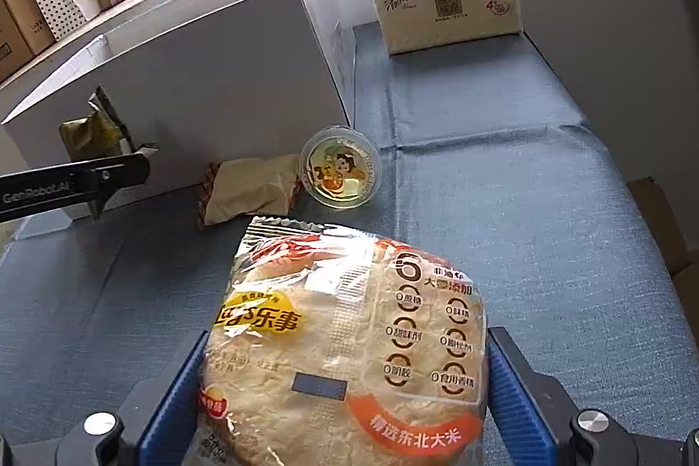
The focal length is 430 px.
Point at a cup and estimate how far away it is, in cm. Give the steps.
Location: (340, 165)
Edges: (339, 126), (339, 209)
Apparent size = 209 - 126 = 83 px
Actual size: about 4.8 cm
Distance from the camera = focal length * actual size / apparent size = 430 * 4.8 / 83 = 24.9 cm
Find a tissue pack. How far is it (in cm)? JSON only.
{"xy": [445, 7], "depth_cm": 34.9}
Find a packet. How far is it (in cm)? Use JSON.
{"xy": [249, 189], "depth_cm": 26.5}
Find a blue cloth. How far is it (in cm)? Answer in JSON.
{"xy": [491, 186], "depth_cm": 22.9}
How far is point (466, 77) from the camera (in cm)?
32.3
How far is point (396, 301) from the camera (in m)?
0.111
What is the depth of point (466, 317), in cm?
10.9
